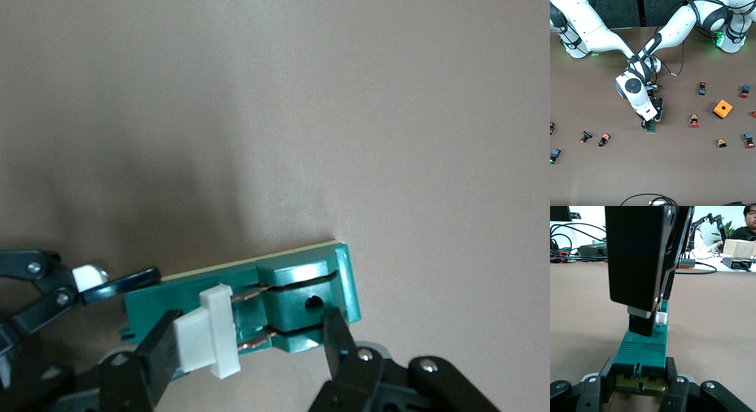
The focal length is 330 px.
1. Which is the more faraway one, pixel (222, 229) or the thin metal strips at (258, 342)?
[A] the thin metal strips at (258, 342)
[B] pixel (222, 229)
[B]
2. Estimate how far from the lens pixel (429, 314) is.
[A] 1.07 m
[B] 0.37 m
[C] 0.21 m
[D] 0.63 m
[C]
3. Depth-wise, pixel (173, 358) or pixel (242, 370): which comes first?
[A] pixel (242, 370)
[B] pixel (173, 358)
[B]
